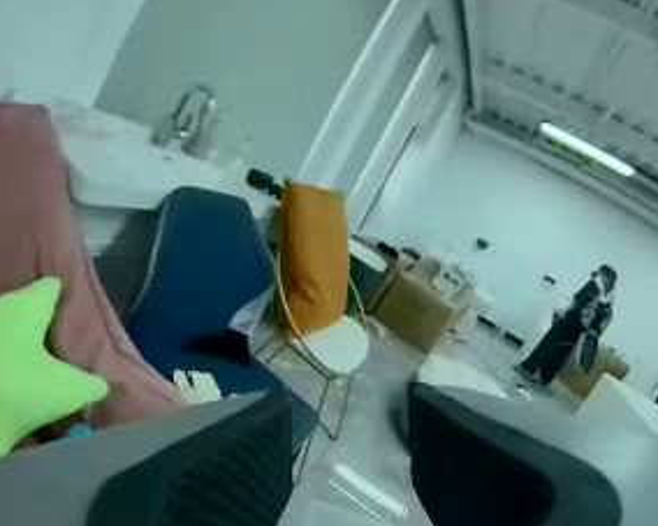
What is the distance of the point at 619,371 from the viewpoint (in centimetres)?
352.5

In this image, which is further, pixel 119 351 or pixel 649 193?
pixel 649 193

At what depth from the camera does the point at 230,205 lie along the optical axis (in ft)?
2.830

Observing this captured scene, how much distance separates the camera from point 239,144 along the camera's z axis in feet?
4.598

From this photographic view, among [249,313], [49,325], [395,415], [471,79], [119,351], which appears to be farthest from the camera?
[471,79]

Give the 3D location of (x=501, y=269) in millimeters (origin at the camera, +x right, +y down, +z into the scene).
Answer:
(2324, 130, 4465)

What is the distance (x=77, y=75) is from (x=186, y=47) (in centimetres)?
43.8

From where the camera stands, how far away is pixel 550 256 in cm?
419.6

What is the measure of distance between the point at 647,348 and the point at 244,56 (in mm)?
5581

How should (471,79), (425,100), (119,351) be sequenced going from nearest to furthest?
(119,351) → (425,100) → (471,79)

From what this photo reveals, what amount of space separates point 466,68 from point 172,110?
343.0 cm

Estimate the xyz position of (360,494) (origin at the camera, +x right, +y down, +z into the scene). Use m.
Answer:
(0.110, 0.873, 1.215)

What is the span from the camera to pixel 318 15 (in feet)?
4.976

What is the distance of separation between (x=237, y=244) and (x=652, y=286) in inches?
210.23

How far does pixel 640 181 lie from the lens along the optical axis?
11.051 feet

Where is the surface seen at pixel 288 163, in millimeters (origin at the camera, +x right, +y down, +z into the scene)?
(-253, -611, 2095)

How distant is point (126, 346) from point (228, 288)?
0.396 metres

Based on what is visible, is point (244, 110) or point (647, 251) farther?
point (647, 251)

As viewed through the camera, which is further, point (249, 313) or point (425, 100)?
point (425, 100)

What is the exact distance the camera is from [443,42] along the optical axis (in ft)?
9.117

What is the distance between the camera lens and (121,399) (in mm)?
458

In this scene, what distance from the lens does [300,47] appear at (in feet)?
5.105

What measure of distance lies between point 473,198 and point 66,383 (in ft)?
16.179
